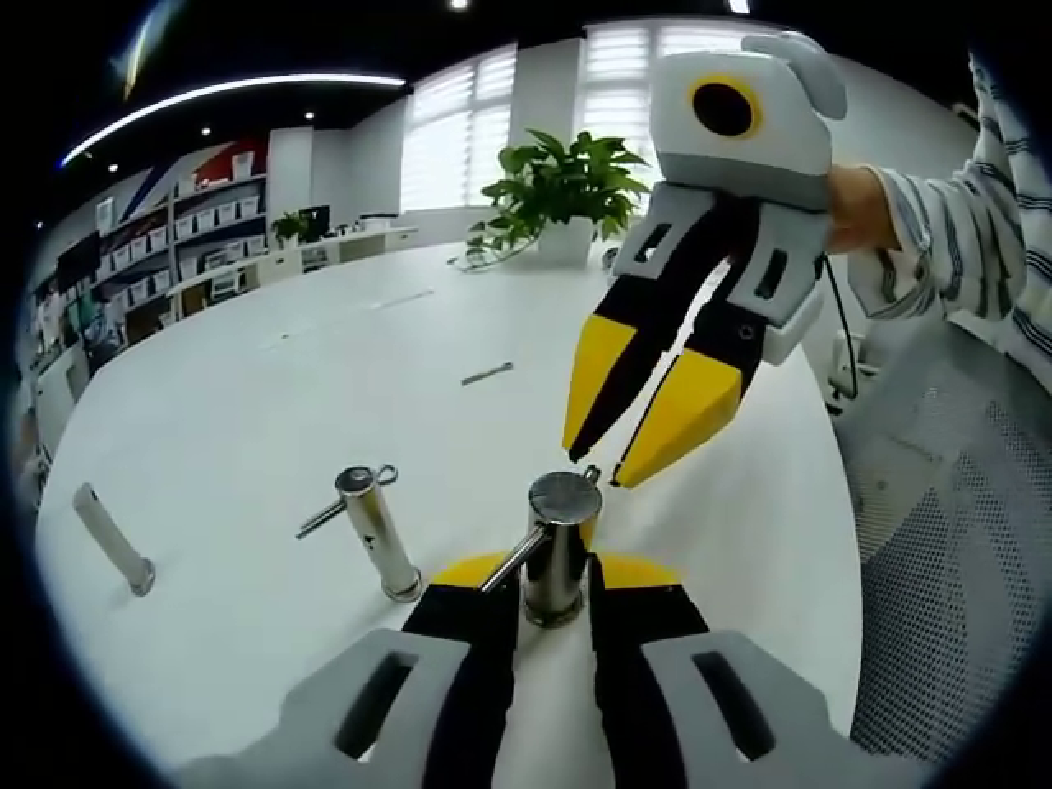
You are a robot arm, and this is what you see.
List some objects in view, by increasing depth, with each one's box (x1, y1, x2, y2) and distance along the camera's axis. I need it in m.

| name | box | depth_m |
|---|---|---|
| green potted plant | [467, 130, 649, 266] | 0.693 |
| green potted plant | [271, 212, 309, 247] | 2.156 |
| white window blind | [401, 46, 516, 210] | 2.615 |

